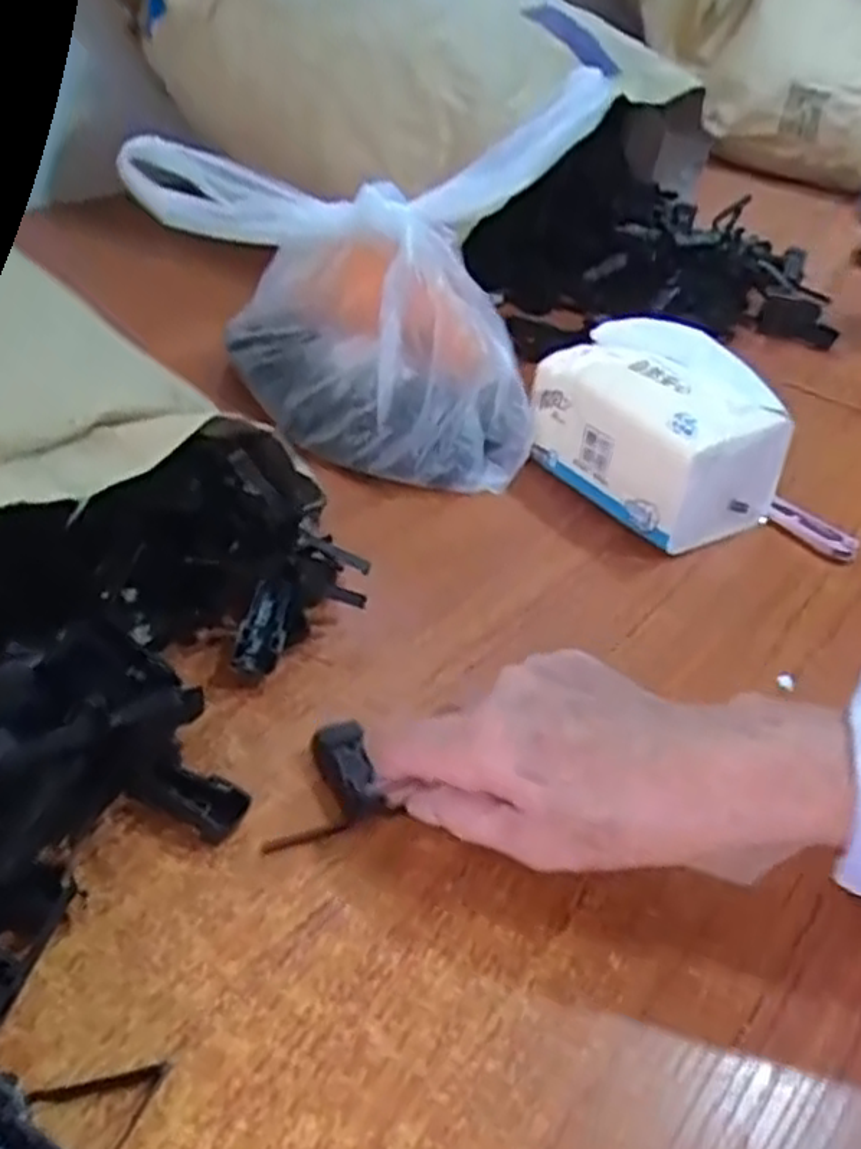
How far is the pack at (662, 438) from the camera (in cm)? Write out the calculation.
Edges: (543, 359), (766, 518)
Actual size: about 16.7 cm
Apparent size = sqrt((766 - 543)^2 + (518 - 359)^2) = 274 px
Focal length: about 910 px
Distance from the camera = focal length * actual size / apparent size = 910 * 16.7 / 274 = 55.5 cm
